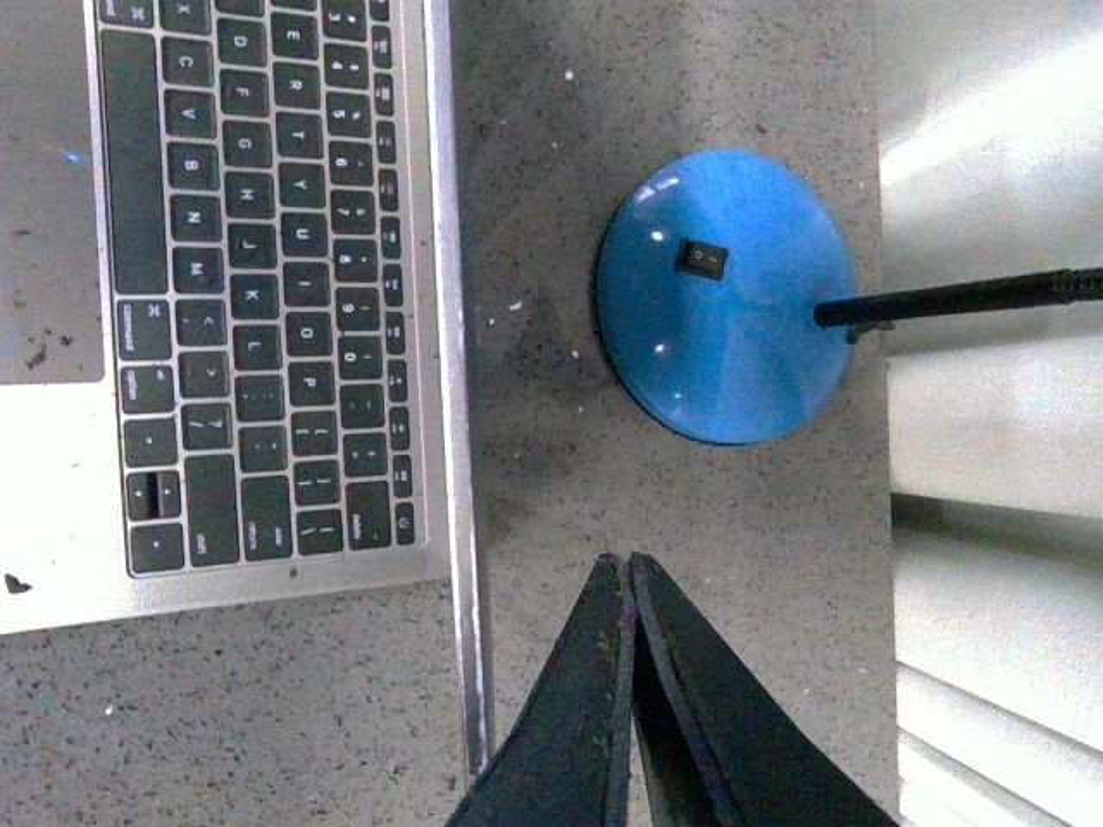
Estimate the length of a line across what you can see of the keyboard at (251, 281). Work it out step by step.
Actual size: about 10.4 cm
Opposite edges: (113, 289), (407, 274)
Size in the image = sqrt((407 - 113)^2 + (289 - 274)^2) = 294 px
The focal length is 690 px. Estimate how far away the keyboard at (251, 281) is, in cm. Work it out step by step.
Distance = focal length * actual size / size in the image = 690 * 10.4 / 294 = 24.4 cm
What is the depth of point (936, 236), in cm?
34.7
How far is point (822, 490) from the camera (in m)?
0.354
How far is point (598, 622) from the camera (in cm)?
8.0
